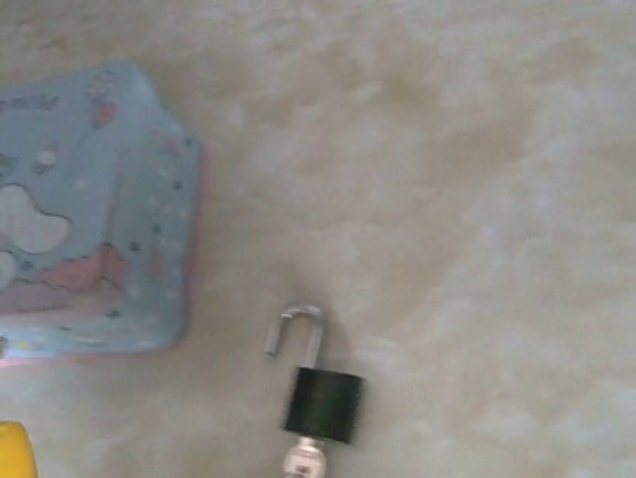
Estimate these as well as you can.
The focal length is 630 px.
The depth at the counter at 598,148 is 287 mm.
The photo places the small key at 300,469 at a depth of 270 mm.
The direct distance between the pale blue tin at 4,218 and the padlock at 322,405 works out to 166 mm.
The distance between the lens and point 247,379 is 299 mm.
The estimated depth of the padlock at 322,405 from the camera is 266 mm.
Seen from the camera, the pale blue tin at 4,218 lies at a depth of 289 mm.
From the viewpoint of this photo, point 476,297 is 278 mm away.
